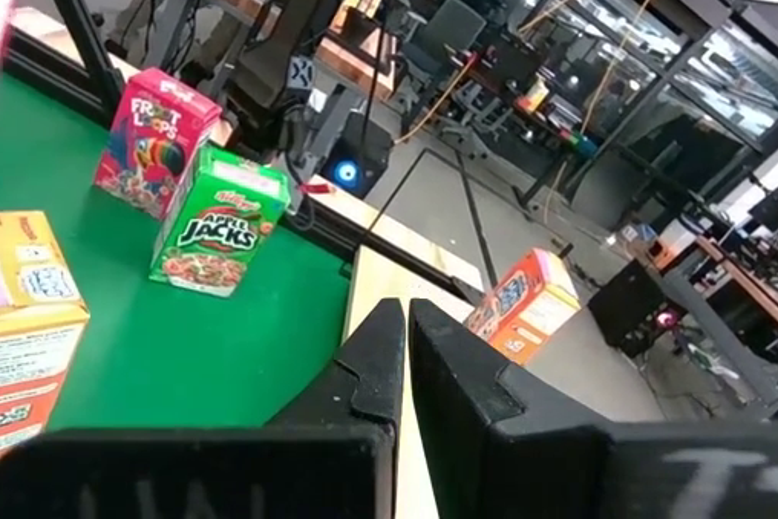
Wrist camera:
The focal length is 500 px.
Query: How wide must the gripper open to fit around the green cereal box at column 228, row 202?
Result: 3.0 inches
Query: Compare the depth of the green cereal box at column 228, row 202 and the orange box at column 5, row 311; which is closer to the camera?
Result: the orange box
